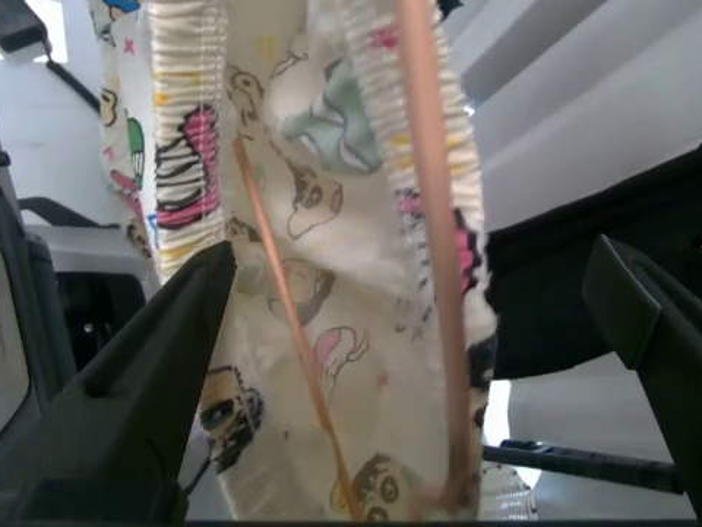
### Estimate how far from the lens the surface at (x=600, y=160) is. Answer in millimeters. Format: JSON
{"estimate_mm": 1011}

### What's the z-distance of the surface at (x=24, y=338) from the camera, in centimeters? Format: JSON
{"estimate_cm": 29.8}

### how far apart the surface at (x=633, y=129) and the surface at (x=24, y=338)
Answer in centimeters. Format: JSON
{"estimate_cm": 105.8}

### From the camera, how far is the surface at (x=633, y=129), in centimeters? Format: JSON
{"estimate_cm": 93.4}

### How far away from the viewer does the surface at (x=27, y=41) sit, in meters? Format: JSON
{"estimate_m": 1.031}

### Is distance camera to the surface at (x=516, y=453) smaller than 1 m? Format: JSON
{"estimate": true}

